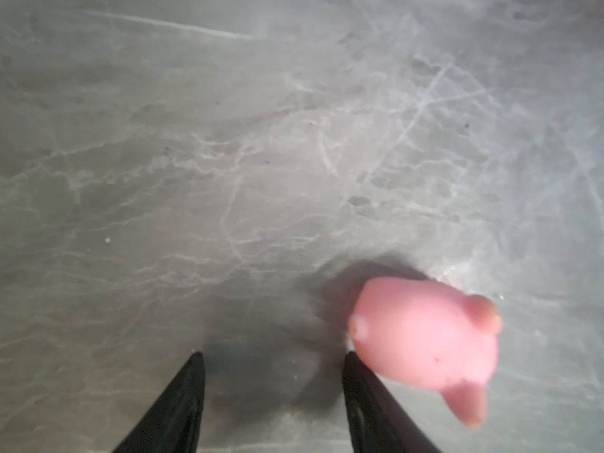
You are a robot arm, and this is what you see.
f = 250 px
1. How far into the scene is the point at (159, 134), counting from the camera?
0.091 metres
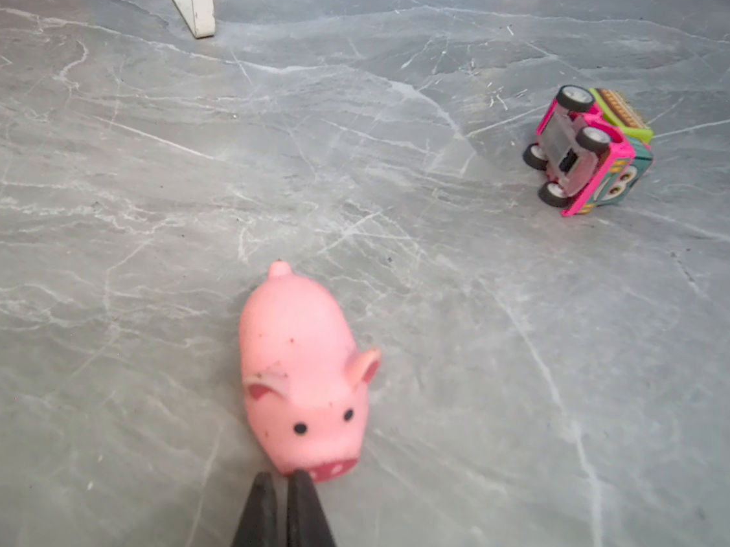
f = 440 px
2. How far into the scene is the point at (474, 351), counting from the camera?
0.142 metres
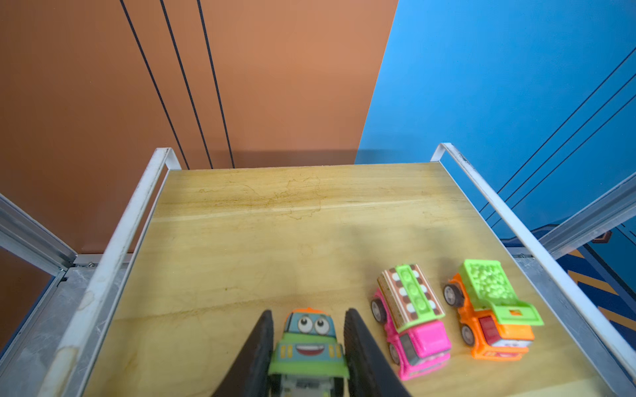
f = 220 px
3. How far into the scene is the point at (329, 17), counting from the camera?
0.236 metres
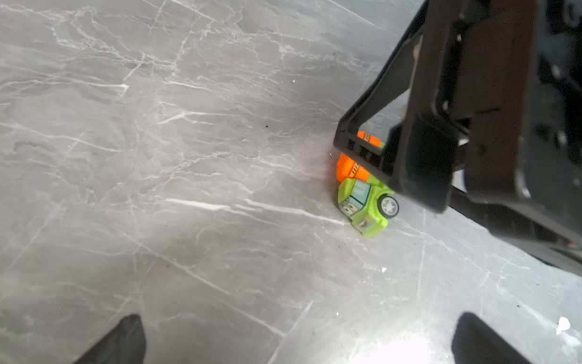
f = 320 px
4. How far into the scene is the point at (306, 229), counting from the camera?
0.183 metres
